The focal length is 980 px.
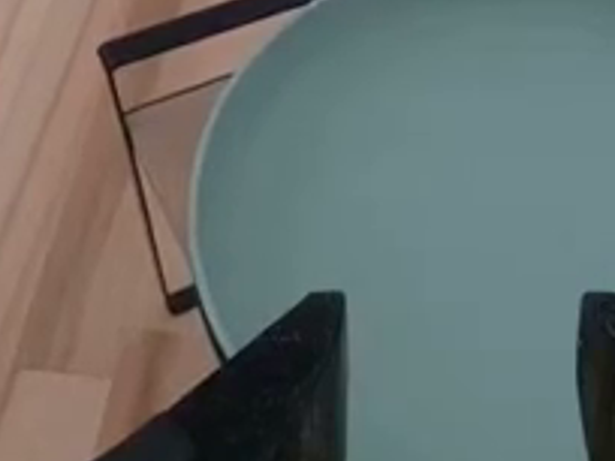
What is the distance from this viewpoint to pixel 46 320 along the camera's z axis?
0.47m

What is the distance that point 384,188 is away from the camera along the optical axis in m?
0.29

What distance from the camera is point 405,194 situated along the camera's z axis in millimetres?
287

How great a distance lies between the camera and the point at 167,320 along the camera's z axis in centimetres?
46.4

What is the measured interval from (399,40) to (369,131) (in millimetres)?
38

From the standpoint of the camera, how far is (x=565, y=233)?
27.7 centimetres

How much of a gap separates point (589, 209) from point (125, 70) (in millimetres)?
152

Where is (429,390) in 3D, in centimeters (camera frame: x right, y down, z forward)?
(3.1, 4.0, 24.8)

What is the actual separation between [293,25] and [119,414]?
0.21 meters

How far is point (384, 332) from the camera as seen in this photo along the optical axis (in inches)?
10.21

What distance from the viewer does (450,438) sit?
0.24 m

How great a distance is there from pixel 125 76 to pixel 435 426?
0.503ft

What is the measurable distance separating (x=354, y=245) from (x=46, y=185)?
0.889 ft

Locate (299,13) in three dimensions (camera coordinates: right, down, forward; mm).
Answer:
(-2, -69, 310)

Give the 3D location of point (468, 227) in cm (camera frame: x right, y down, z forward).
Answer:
(4.7, -0.1, 28.0)

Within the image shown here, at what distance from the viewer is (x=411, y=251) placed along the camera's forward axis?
27.6 cm

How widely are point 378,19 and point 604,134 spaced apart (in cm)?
8.2

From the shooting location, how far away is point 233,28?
31.9 cm
